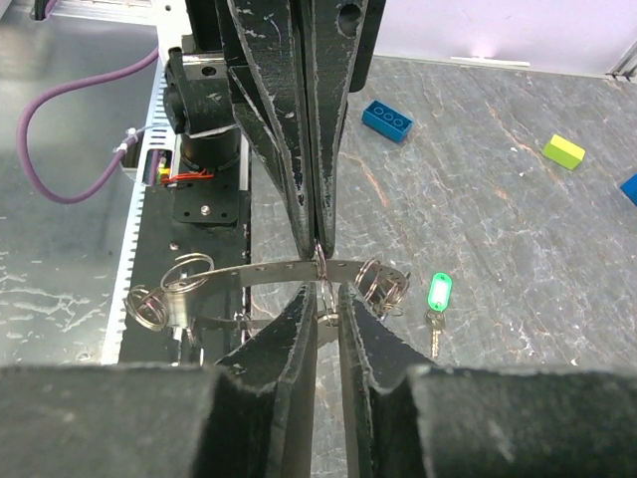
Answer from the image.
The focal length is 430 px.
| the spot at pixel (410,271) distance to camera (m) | 0.490 |
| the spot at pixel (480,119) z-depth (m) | 0.646 |
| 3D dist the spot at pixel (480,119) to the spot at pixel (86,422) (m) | 0.696 |
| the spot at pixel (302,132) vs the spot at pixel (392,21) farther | spot at pixel (392,21) |
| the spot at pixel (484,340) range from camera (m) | 0.459 |
